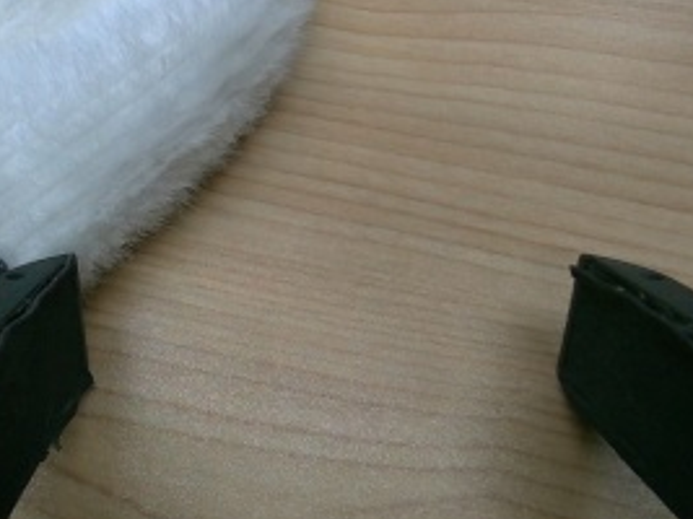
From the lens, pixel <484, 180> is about 12.3 cm away.
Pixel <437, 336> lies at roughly 10.8 cm from the camera.
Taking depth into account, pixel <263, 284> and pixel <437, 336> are 3.4 cm apart.
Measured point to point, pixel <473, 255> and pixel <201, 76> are 6.4 cm apart.
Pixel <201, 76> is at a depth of 10.5 cm.
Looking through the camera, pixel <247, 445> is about 9.8 cm away.
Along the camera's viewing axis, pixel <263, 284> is 11.0 cm out.
